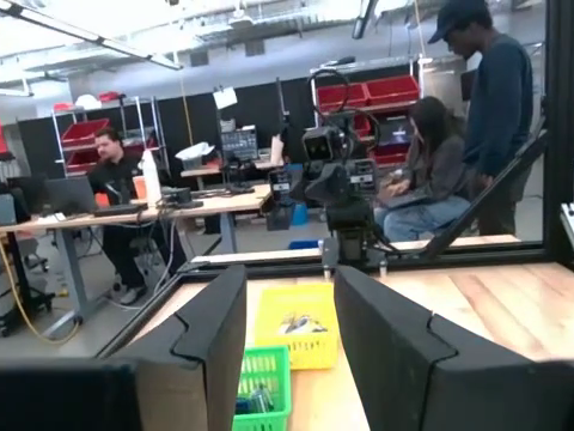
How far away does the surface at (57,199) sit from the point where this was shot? 7.7 feet
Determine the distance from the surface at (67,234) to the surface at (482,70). 8.6 feet
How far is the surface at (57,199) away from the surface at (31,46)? 10.0 feet
